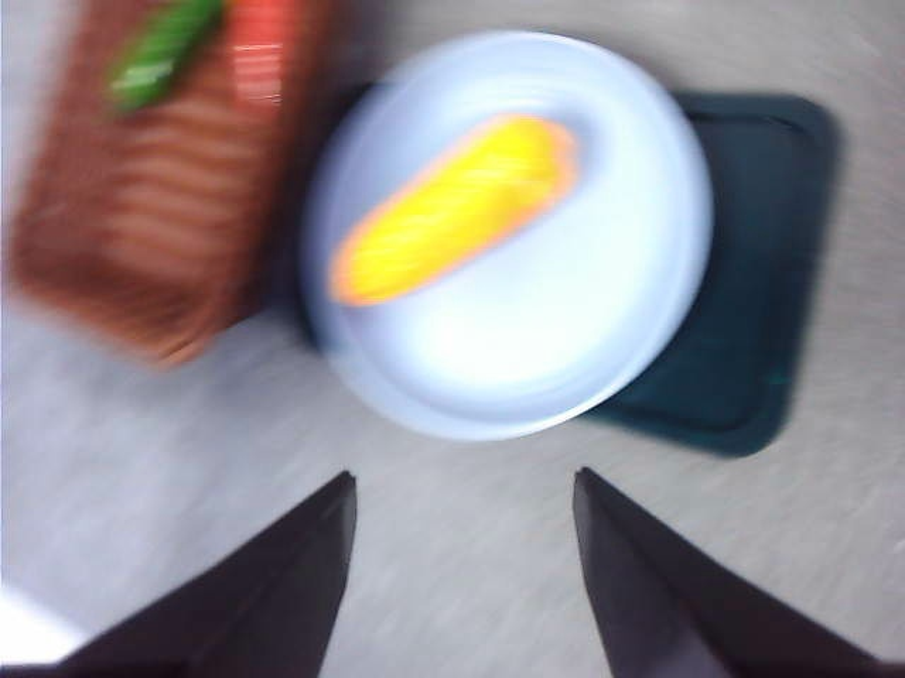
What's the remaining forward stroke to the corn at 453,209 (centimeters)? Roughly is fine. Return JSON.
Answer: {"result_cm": 20}
